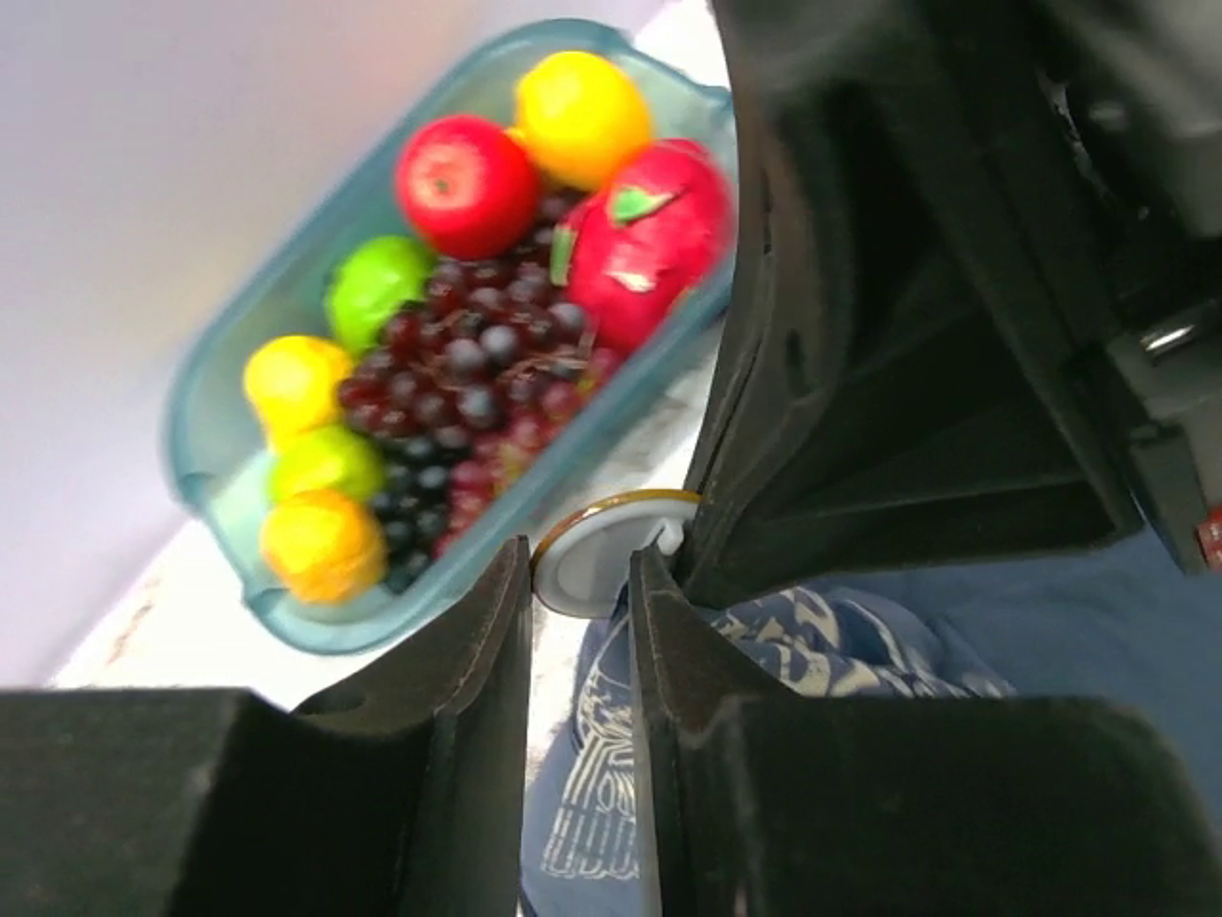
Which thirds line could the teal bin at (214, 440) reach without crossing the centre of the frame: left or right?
Left
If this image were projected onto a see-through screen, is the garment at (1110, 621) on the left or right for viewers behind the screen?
Left
